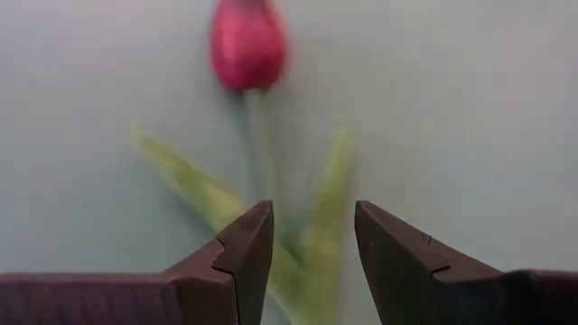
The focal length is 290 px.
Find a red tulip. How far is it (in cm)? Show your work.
Pixel: (247, 32)
Edges: (210, 46), (286, 46)
Size in the image = 286 - 210 = 76 px
Physical size ≈ 3.1 cm
Distance = focal length * physical size / size in the image = 290 * 3.1 / 76 = 11.8 cm
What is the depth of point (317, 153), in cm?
14.5
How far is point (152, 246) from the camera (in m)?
0.115
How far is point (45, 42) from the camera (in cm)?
11.8
